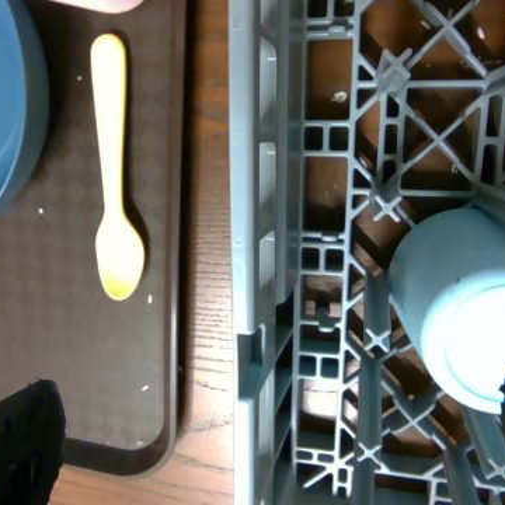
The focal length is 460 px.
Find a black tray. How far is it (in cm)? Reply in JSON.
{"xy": [30, 323], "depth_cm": 32.7}
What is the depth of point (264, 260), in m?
0.198
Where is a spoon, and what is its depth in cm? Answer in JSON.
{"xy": [119, 246], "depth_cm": 29.1}
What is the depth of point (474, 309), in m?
0.158
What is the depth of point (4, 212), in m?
0.310
